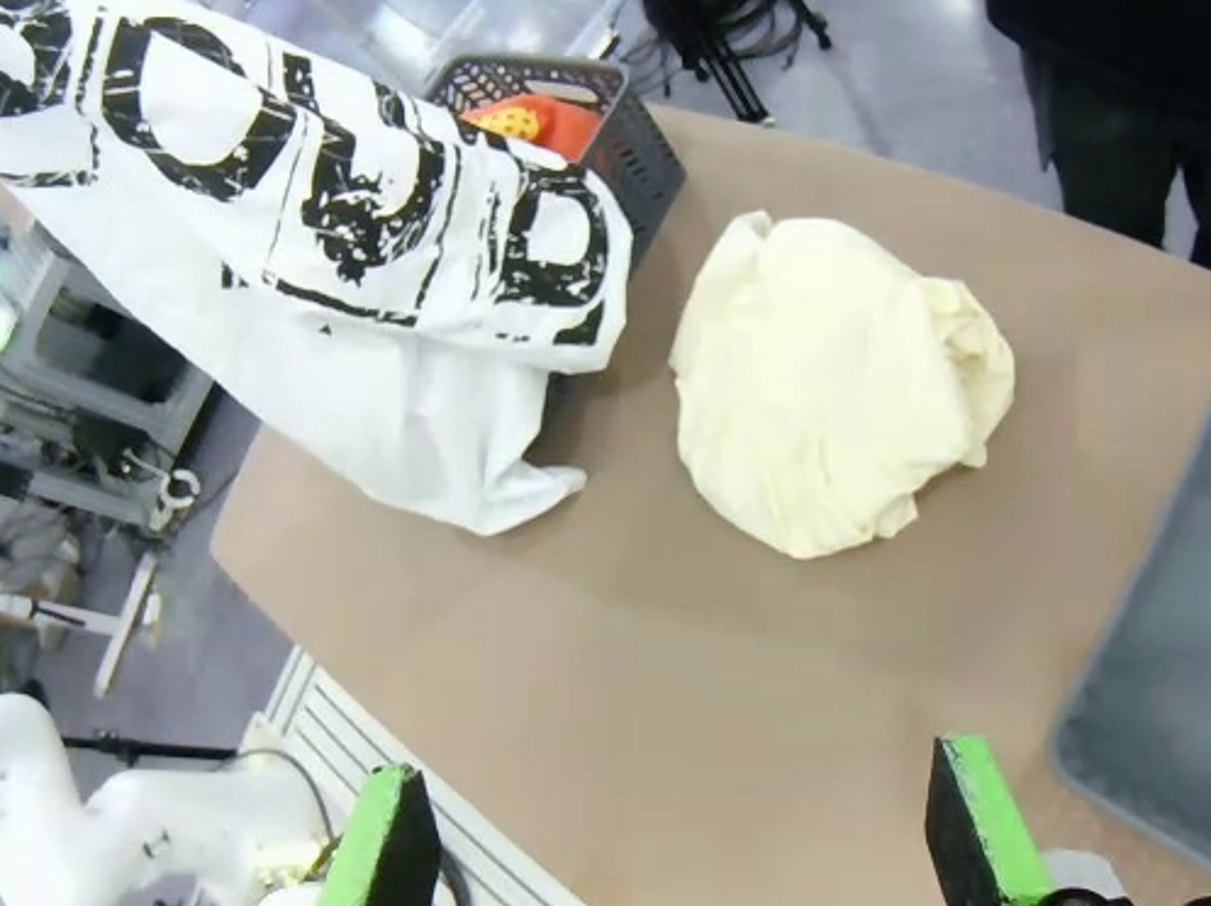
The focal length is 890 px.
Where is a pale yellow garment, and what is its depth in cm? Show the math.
Location: (844, 376)
Opposite edges: (755, 537), (896, 262)
Span in pixels = √((896 - 755)² + (537 - 262)²) = 309 px
Real span ≈ 20.5 cm
Distance = focal length × real span / span in pixels = 890 × 20.5 / 309 = 59.0 cm
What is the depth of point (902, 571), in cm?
56.5
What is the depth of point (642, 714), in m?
0.617
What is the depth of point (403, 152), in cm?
44.5
